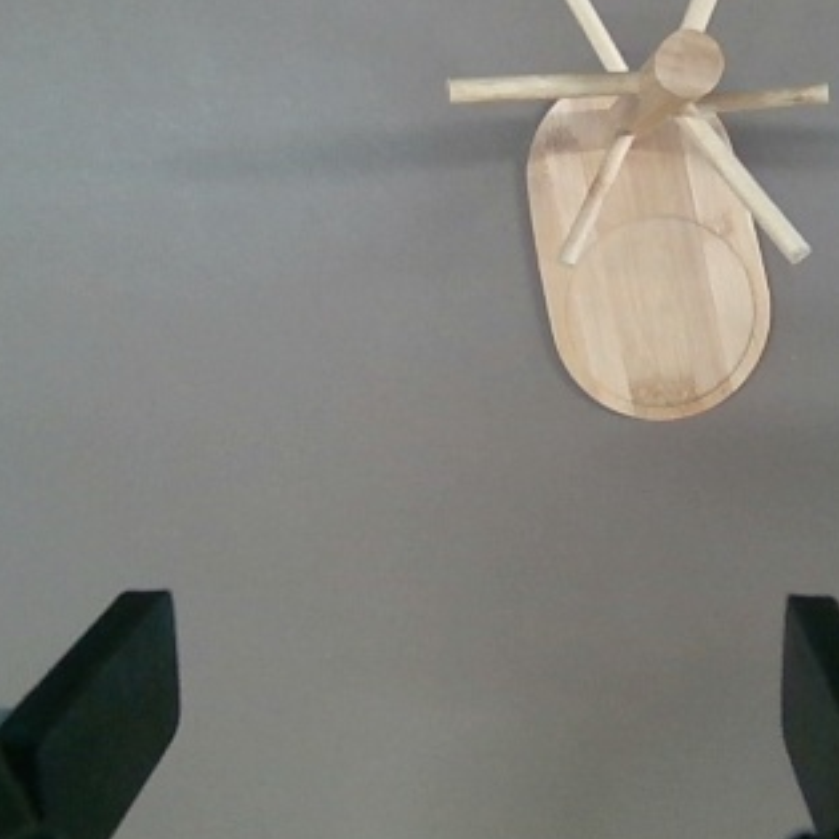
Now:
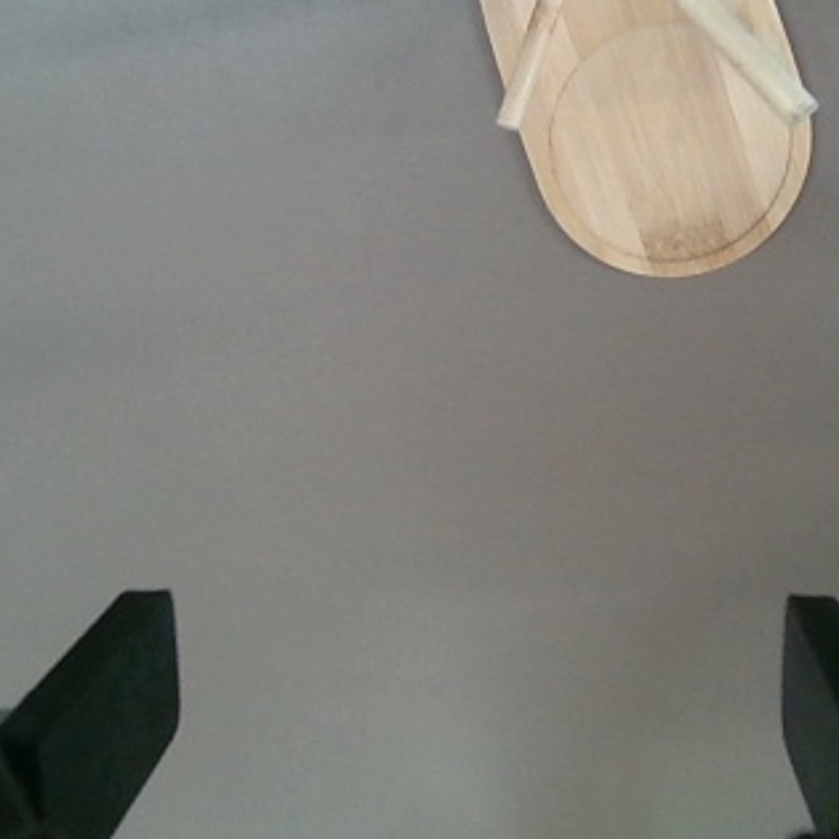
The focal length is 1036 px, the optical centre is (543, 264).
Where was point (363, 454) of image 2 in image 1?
[365, 549]
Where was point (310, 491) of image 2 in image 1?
[311, 579]
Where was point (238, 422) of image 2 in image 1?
[260, 508]
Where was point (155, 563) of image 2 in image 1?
hidden
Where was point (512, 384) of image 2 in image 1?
[505, 500]
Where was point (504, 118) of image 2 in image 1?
[564, 257]
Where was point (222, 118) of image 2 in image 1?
[301, 246]
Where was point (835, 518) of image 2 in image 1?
[763, 649]
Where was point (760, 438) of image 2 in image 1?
[706, 569]
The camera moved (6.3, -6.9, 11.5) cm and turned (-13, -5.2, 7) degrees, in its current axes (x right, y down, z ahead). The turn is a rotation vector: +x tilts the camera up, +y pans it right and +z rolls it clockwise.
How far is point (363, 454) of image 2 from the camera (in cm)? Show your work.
In image 1: (365, 549)
Lens distortion: small
With the camera's turn undone = (365, 549) rotated by (13, 5.2, -7) degrees = (486, 319)
Shift in y = 319 - 454 = -135 px
Pixels from centre = 319 - 264 = 55 px
Depth = (focal length · move down - pixels from centre · move ahead) / shift = (1036 · (-6.9) - 55 · 11.5) / (-135) = (-7148.4 - 632.5) / (-135) = -7780.9 / (-135) = 57.6 cm
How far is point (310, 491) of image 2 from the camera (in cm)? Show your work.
In image 1: (311, 579)
Lens distortion: small
With the camera's turn undone = (311, 579) rotated by (13, 5.2, -7) degrees = (440, 351)
Shift in y = 351 - 491 = -140 px
Pixels from centre = 351 - 264 = 87 px
Depth = (focal length · move down - pixels from centre · move ahead) / shift = (1036 · (-6.9) - 87 · 11.5) / (-140) = (-7148.4 - 1000.5) / (-140) = -8148.9 / (-140) = 58.2 cm
